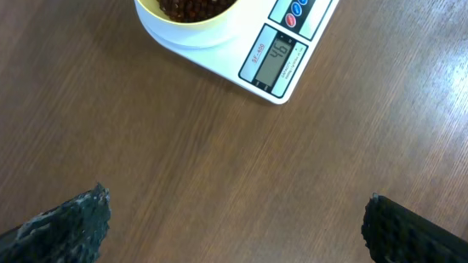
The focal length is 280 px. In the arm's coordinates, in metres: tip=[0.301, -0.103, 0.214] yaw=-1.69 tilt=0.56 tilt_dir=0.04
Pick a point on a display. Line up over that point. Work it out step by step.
Display: at (277, 54)
Where the gripper would land: (259, 159)
Gap right in the image ≈ 0.020 m
Gap up in the image ≈ 0.116 m
Image right, in the arm's axes = (cos(yaw), sin(yaw)) = (cos(-1.69), sin(-1.69)) = (-0.119, -0.993)
Image up, in the arm's axes = (-sin(yaw), cos(yaw)) = (0.993, -0.119)
Move = gap right · image right + gap up · image up = 0.020 · (-0.119, -0.993) + 0.116 · (0.993, -0.119) = (0.113, -0.034) m
Goal = tip + move = (0.301, -0.103) + (0.113, -0.034) = (0.414, -0.137) m
Length of the move = √(0.113² + (-0.034)²) = 0.118 m
Lined up before moving (within 0.02 m)? 0.118 ≥ 0.02, so no
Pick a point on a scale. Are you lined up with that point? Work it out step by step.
Scale: at (254, 49)
Where the gripper would land: (259, 159)
Gap right in the image ≈ -0.004 m
Gap up in the image ≈ 0.121 m
Image right, in the arm's axes = (cos(yaw), sin(yaw)) = (cos(-1.69), sin(-1.69)) = (-0.119, -0.993)
Image up, in the arm's axes = (-sin(yaw), cos(yaw)) = (0.993, -0.119)
Move = gap right · image right + gap up · image up = -0.004 · (-0.119, -0.993) + 0.121 · (0.993, -0.119) = (0.121, -0.010) m
Goal = tip + move = (0.301, -0.103) + (0.121, -0.010) = (0.422, -0.113) m
Length of the move = √(0.121² + (-0.010)²) = 0.121 m
Lined up (within 0.02 m)? 0.121 ≥ 0.02, so no
